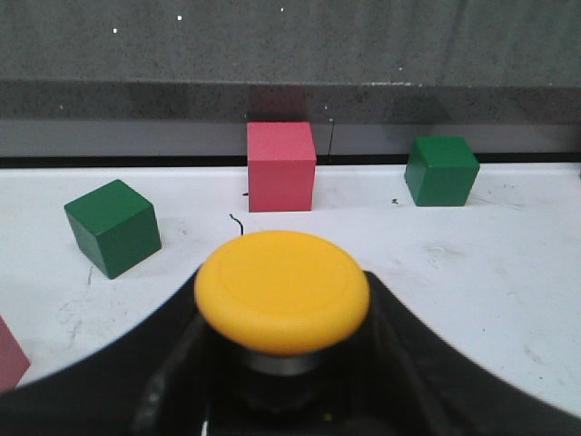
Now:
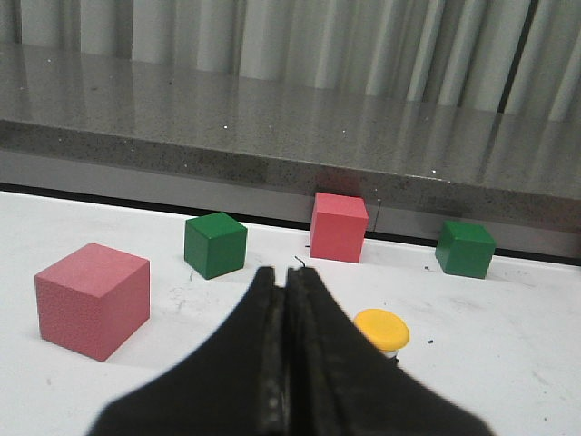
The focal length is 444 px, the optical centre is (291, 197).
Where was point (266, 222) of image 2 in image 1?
[192, 162]
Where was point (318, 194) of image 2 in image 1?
[249, 126]
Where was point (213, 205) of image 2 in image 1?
[117, 150]
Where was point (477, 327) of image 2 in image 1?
[458, 286]
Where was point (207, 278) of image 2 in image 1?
[111, 277]
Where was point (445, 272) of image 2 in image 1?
[417, 204]
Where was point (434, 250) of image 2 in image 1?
[404, 170]
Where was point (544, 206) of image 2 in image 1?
[541, 101]
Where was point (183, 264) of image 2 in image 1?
[80, 257]
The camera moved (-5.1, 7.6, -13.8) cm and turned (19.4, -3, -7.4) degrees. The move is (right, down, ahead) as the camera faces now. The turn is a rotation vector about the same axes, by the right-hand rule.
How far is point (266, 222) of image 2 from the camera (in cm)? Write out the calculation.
Match in image 1: (192, 162)
Lens distortion: small
With the camera's turn undone = (192, 162) rotated by (-19.4, 3, 7.4) degrees = (210, 303)
Disparity in y = 303 − 222 = 81 px
Pixels from centre = 303 − 197 = 106 px
Depth = (focal length × move down − pixels from centre × move ahead) ÷ disparity = (444 × 7.6 − 106 × (-13.8)) ÷ 81 = (3374.4 − (-1462.8)) ÷ 81 = 4837.2 ÷ 81 = 59.7 cm
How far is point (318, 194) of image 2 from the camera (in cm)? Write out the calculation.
Match in image 1: (249, 126)
Lens distortion: small
With the camera's turn undone = (249, 126) rotated by (-19.4, 3, 7.4) degrees = (272, 274)
Disparity in y = 274 − 194 = 80 px
Pixels from centre = 274 − 197 = 77 px
Depth = (focal length × move down − pixels from centre × move ahead) ÷ disparity = (444 × 7.6 − 77 × (-13.8)) ÷ 80 = (3374.4 − (-1062.6)) ÷ 80 = 4437 ÷ 80 = 55.5 cm
